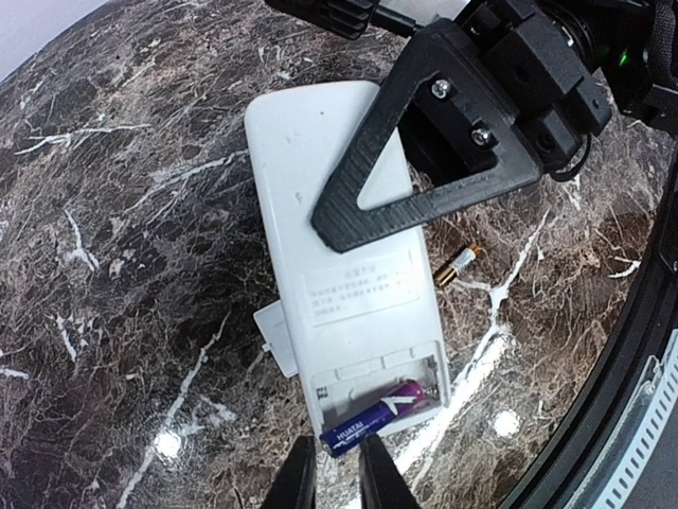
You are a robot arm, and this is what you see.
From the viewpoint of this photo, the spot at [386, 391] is 4.9 inches away.
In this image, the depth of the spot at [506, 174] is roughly 4.3 inches.
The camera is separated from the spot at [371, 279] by 4.7 inches.
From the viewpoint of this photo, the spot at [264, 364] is 9.1 inches away.
